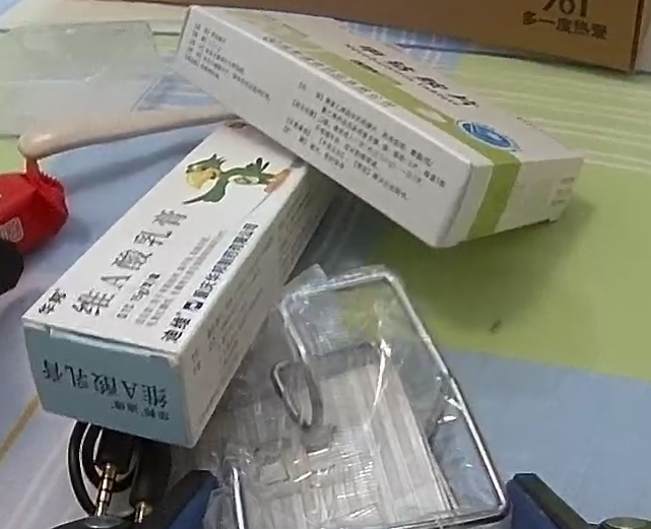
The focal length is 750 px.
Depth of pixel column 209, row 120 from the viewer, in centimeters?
29.7 cm
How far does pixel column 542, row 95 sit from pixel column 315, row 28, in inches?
3.9 in
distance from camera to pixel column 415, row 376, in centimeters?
14.9 cm
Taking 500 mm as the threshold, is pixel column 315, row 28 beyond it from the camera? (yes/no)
no
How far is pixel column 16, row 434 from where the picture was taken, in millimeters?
197 mm
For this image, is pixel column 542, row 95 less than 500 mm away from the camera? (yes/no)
yes
